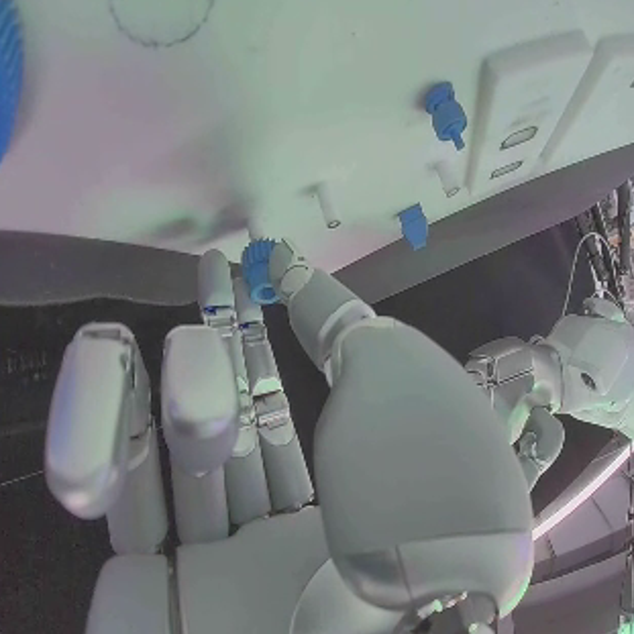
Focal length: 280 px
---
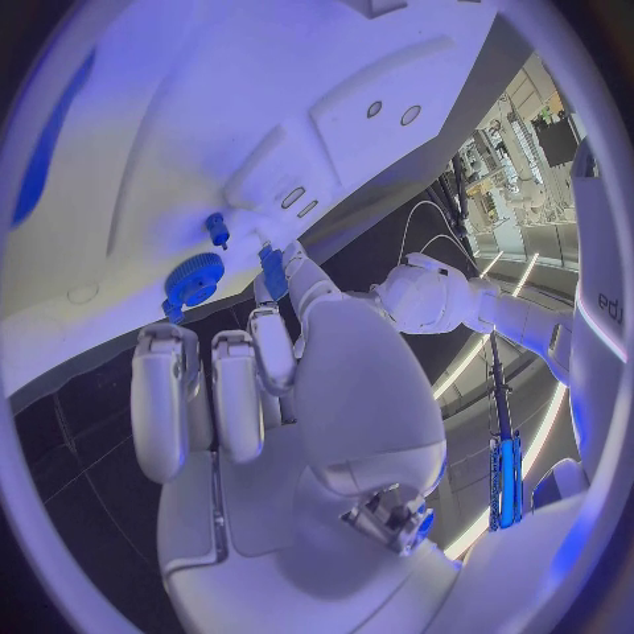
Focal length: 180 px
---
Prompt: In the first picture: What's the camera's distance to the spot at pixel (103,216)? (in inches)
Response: 3.6 inches

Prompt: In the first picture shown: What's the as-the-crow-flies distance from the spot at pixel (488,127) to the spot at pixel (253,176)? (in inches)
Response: 4.5 inches

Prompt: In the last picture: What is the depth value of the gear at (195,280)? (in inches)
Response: 5.5 inches

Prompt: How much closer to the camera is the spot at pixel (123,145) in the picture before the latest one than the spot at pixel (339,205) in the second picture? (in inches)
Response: 6.8 inches

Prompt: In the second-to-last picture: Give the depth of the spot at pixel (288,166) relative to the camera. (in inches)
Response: 4.6 inches

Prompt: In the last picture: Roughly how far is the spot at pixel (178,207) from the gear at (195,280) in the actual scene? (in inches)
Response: 2.8 inches

